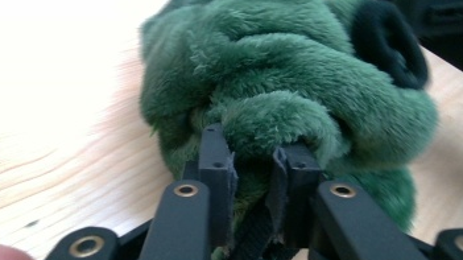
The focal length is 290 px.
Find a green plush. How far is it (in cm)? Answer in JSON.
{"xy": [288, 65], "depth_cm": 9.7}
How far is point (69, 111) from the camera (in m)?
0.172
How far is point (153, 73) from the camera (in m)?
0.135
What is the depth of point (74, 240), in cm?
6.2
